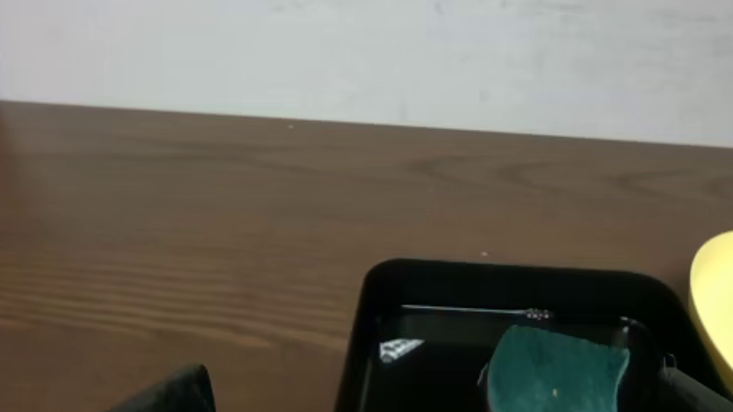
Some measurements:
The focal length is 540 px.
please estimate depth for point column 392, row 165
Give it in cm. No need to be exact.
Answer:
about 53 centimeters
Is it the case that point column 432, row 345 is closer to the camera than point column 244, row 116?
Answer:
yes
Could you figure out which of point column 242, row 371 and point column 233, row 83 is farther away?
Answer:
point column 233, row 83
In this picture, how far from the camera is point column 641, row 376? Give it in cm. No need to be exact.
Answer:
about 29 centimeters
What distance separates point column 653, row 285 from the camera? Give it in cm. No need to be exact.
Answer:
about 31 centimeters
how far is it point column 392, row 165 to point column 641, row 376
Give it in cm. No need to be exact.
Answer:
about 31 centimeters
